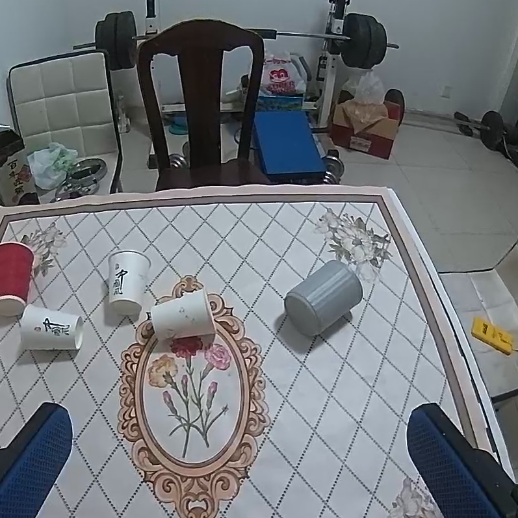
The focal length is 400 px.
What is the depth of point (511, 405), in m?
1.277
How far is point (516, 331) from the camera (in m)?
0.988
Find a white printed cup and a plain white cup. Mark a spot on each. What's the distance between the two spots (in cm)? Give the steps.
White printed cup: pixel (179, 317), depth ≈ 58.1 cm
Plain white cup: pixel (129, 268), depth ≈ 62.9 cm
Gap across the image ≈ 11.7 cm
Depth gap = 62.9 − 58.1 = 4.8 cm
Distance = √(gap across the image² + depth gap²) = √(11.7² + 4.8²) = 12.6 cm
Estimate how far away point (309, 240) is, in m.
0.760
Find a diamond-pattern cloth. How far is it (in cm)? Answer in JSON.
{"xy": [334, 481], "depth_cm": 49.1}
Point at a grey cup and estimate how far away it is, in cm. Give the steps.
Position in the image: (331, 291)
Edge pixels: (292, 322), (354, 273)
Size in pixels = √((354 − 292)² + (322 − 273)²) = 79 px
Real size ≈ 12.3 cm
Depth = focal length × real size ÷ size in pixels = 400 × 12.3 ÷ 79 = 62.3 cm
